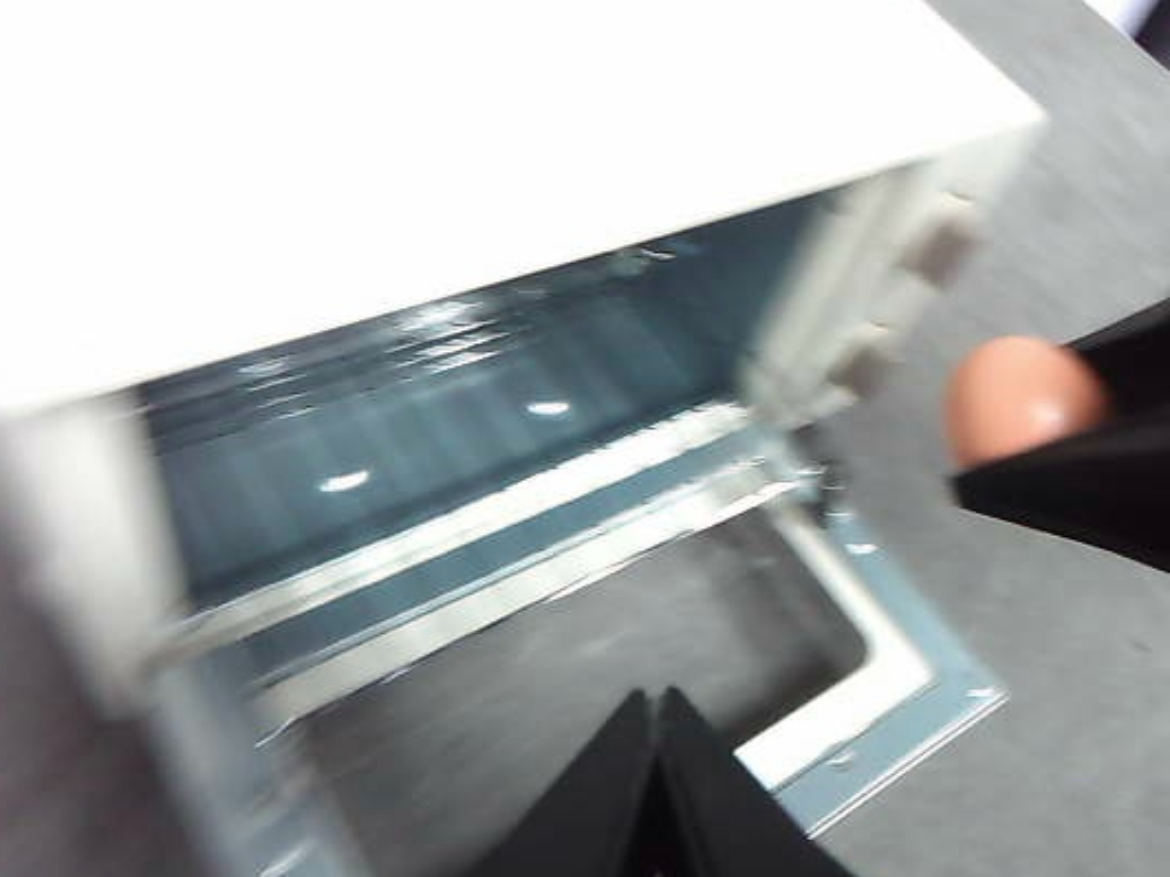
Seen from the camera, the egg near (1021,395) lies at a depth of 0.268m.
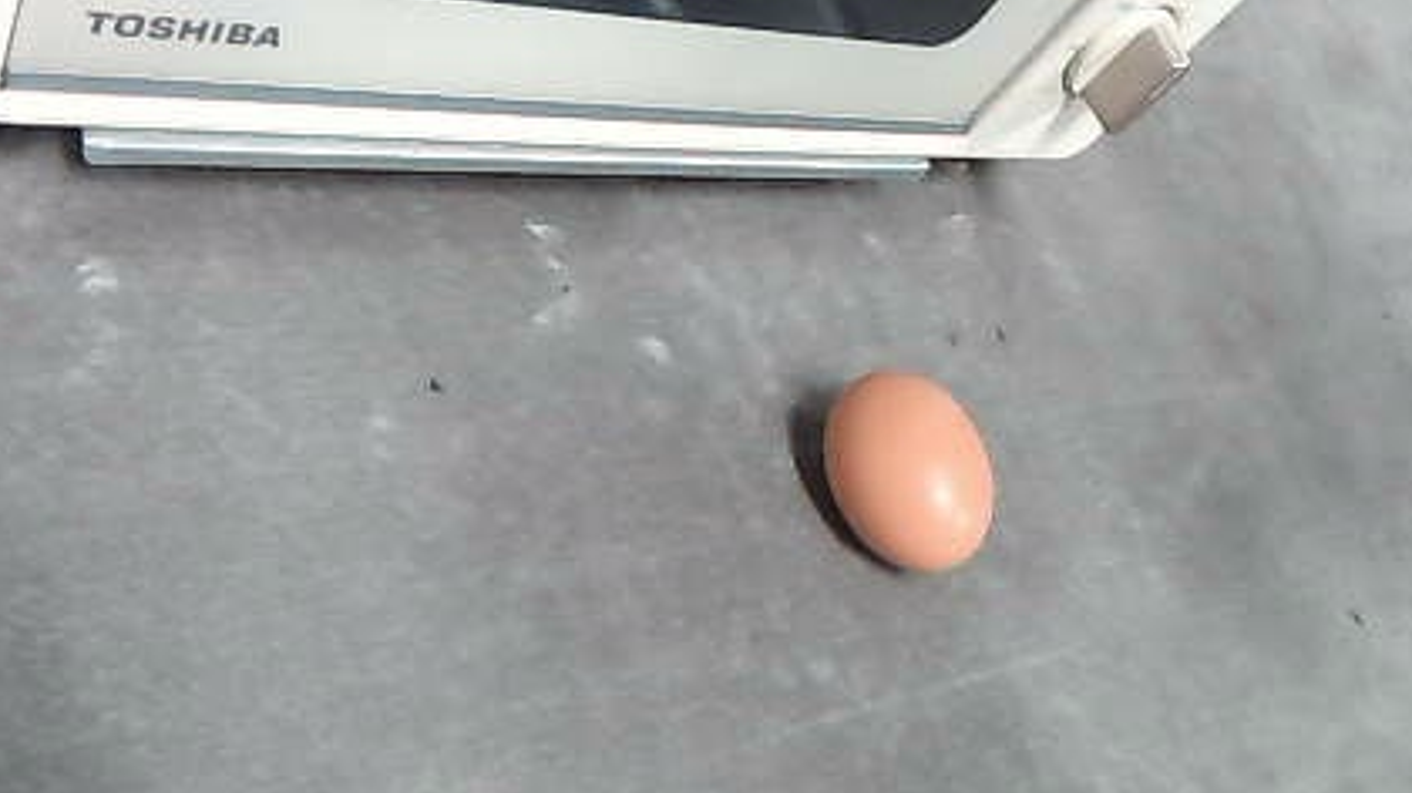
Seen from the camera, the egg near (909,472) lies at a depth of 0.417m.
